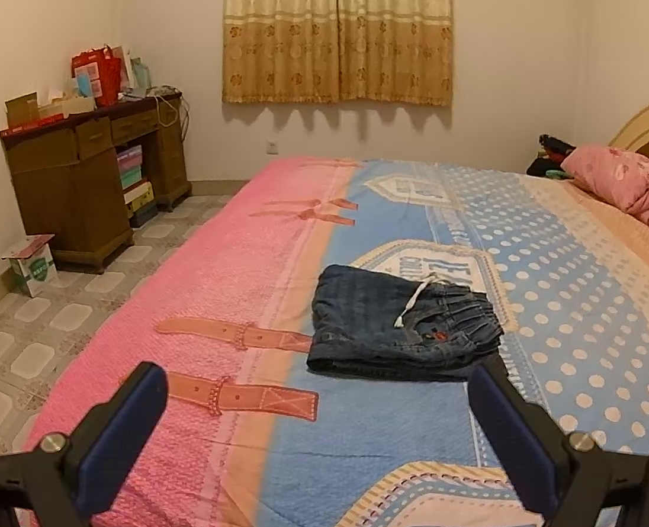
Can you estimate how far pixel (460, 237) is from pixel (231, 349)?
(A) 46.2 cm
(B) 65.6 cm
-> (B) 65.6 cm
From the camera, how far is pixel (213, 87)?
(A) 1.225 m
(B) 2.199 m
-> (B) 2.199 m
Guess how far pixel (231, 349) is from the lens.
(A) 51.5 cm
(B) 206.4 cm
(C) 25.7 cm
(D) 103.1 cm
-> (A) 51.5 cm
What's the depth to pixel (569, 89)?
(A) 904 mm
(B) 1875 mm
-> (B) 1875 mm
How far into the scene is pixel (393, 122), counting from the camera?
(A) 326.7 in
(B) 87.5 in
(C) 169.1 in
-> (B) 87.5 in
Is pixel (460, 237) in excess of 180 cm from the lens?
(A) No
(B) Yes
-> (A) No
